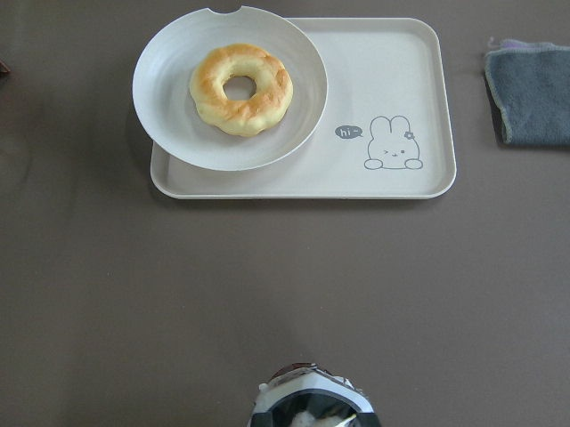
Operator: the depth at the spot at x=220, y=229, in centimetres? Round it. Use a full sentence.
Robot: The spot at x=220, y=229 is at a depth of 41 centimetres.
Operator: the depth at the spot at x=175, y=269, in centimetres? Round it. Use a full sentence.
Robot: The spot at x=175, y=269 is at a depth of 40 centimetres.
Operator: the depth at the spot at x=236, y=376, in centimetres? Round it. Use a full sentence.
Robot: The spot at x=236, y=376 is at a depth of 37 centimetres.
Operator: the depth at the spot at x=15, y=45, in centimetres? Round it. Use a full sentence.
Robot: The spot at x=15, y=45 is at a depth of 48 centimetres.
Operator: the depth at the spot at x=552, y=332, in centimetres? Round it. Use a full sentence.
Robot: The spot at x=552, y=332 is at a depth of 37 centimetres.
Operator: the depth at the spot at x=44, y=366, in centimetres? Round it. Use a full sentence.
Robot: The spot at x=44, y=366 is at a depth of 37 centimetres.
